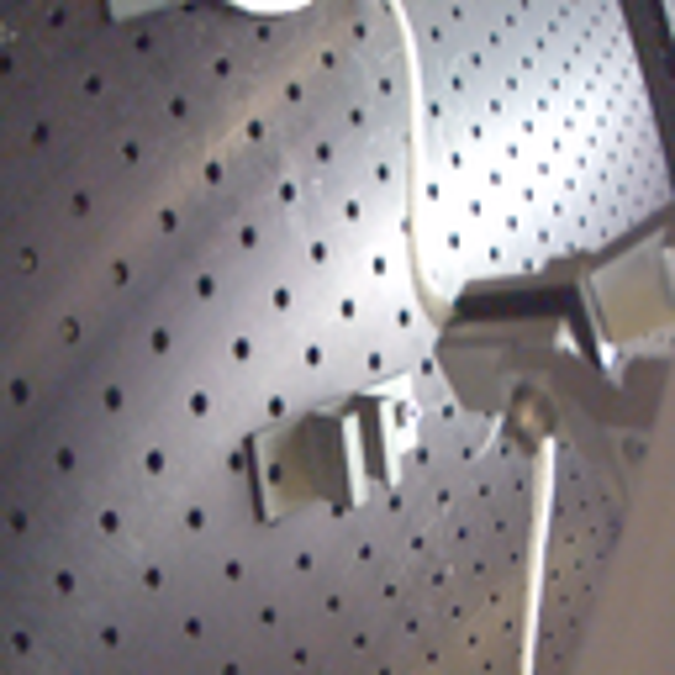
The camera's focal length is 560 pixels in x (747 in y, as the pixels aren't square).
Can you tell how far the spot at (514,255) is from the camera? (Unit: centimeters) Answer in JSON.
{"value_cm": 33.4}
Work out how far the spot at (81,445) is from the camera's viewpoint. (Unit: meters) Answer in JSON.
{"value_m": 0.191}
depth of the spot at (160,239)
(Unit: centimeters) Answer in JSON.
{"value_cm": 20.9}
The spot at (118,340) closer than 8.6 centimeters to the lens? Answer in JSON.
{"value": false}
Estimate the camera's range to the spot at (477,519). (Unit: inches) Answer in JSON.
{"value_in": 12.5}
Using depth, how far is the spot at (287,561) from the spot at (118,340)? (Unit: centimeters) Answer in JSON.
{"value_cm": 10.6}
